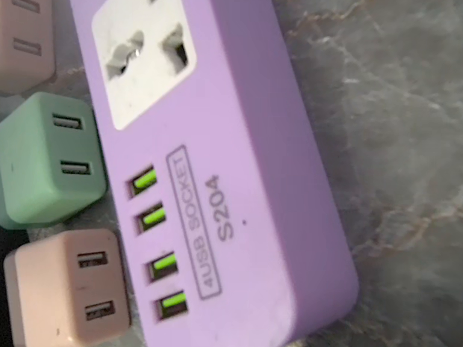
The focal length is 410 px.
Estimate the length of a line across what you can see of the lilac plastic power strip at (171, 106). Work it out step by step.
Actual span ≈ 5.6 cm
Edges: (98, 123), (294, 78)
Apparent span = sqrt((294 - 98)^2 + (123 - 78)^2) = 201 px
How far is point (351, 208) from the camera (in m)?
0.103
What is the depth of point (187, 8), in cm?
9.3
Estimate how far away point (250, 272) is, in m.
0.085
